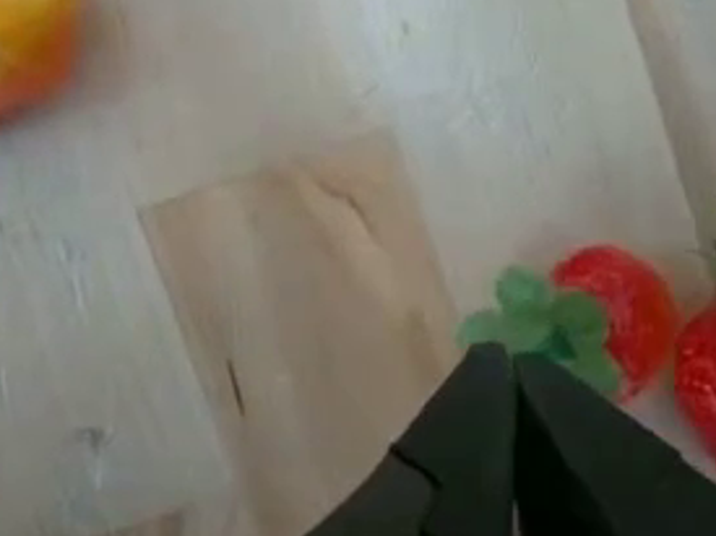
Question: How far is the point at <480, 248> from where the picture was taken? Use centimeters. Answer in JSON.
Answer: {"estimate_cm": 13.9}

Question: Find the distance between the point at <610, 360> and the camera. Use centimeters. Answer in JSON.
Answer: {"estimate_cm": 12.5}

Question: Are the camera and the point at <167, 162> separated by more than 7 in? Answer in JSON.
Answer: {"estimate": false}

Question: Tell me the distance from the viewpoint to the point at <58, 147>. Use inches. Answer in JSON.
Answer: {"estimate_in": 5.3}

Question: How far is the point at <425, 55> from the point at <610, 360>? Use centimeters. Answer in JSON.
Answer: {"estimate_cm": 5.6}

